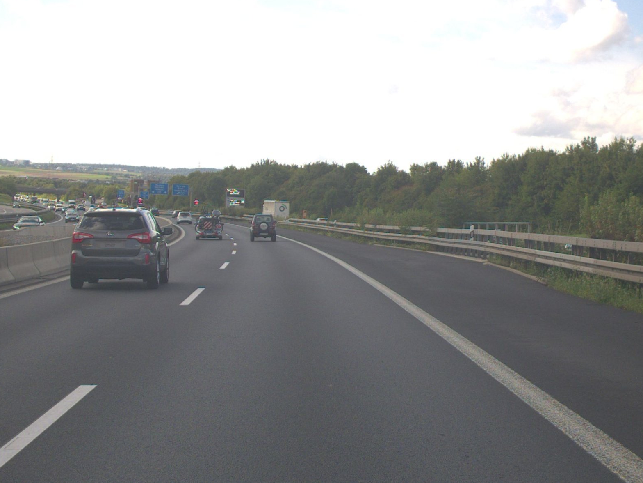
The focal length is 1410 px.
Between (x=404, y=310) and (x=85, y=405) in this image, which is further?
(x=404, y=310)

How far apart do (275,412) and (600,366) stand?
15.9 feet

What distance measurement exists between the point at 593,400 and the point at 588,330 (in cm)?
760

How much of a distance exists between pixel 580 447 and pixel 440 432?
1.07 metres

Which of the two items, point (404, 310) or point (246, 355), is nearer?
point (246, 355)

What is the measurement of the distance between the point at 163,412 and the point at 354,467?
9.61ft

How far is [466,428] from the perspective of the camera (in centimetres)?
1028

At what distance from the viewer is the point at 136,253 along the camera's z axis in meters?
27.7

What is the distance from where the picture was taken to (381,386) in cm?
1281

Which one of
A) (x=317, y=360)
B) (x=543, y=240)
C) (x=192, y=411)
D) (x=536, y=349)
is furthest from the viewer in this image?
(x=543, y=240)

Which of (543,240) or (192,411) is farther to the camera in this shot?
(543,240)

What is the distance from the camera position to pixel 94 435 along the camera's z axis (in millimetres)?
9885

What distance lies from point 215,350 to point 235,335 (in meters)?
2.16

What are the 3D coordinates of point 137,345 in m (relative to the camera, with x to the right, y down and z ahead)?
(-2.18, 1.23, 16.69)

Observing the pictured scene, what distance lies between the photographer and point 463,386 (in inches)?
507

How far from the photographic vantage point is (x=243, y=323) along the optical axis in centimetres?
1996

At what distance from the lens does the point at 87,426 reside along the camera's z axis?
10.3 metres

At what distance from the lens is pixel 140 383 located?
1300 centimetres

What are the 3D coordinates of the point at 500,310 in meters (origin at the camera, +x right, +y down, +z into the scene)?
(2.97, 1.14, 23.31)

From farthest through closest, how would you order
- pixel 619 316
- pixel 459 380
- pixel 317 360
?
1. pixel 619 316
2. pixel 317 360
3. pixel 459 380

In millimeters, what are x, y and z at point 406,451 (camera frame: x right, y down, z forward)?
(559, 1379, 9284)

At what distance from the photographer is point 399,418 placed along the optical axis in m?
10.8

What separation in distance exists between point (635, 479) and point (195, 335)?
33.4ft
